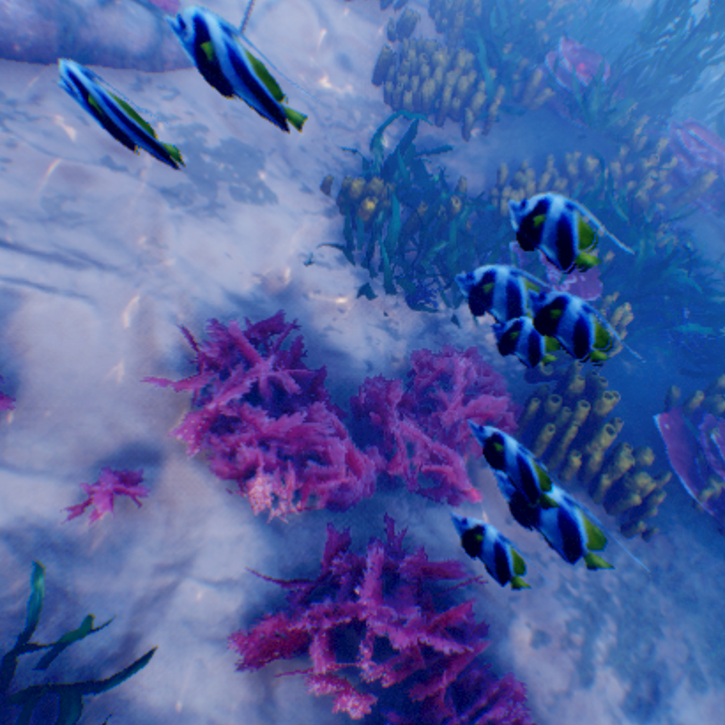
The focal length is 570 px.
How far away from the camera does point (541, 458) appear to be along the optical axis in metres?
5.76

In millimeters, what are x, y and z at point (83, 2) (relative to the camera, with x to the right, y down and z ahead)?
(-2986, -3897, 6144)

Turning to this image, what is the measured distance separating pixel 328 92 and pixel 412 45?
5.45 ft

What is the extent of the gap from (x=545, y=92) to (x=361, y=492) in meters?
6.87

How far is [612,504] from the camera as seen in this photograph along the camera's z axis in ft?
17.7

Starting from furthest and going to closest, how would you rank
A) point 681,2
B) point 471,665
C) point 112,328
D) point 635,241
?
point 681,2, point 635,241, point 112,328, point 471,665

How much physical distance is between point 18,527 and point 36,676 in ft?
3.10

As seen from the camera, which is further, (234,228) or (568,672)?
(234,228)

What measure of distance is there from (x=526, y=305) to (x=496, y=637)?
2.58m

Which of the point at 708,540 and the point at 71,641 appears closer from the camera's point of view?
the point at 71,641

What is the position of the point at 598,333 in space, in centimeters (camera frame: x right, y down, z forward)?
(100, -13, 232)

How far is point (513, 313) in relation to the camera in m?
3.70

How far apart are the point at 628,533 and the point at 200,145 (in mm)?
6082

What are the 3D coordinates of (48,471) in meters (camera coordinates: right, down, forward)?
(-2.26, 0.78, 4.26)

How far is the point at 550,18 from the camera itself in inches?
404

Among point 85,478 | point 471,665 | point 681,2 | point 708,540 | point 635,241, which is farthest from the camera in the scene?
point 681,2

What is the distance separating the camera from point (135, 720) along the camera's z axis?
145 inches

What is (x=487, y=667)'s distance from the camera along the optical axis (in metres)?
4.20

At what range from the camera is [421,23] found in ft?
30.5

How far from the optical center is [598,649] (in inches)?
176

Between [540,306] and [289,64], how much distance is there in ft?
22.7

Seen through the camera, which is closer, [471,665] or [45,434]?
[471,665]

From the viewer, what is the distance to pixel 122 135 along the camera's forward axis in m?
2.64
